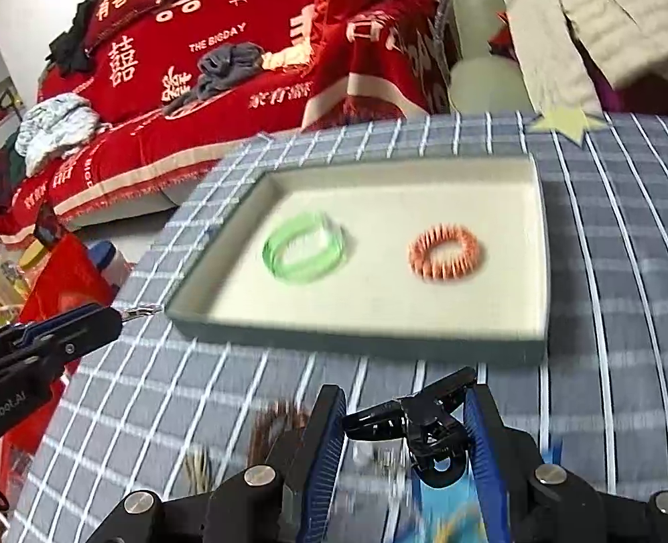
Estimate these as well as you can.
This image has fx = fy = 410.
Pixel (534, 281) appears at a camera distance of 0.27 m.
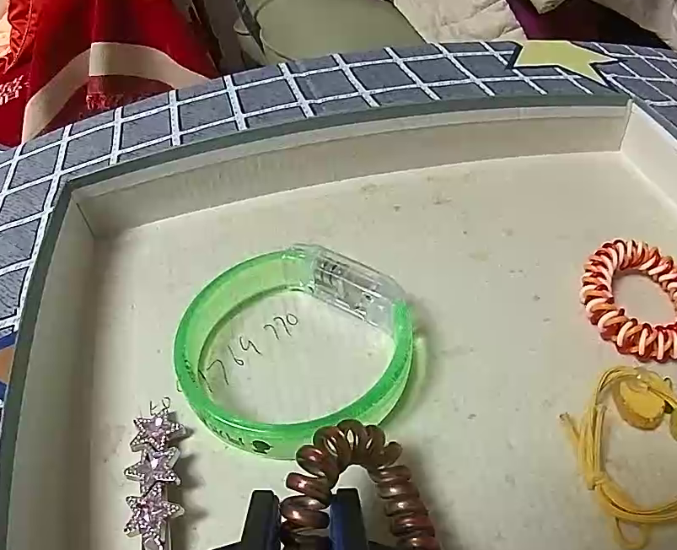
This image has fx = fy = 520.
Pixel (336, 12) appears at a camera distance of 0.64 m.
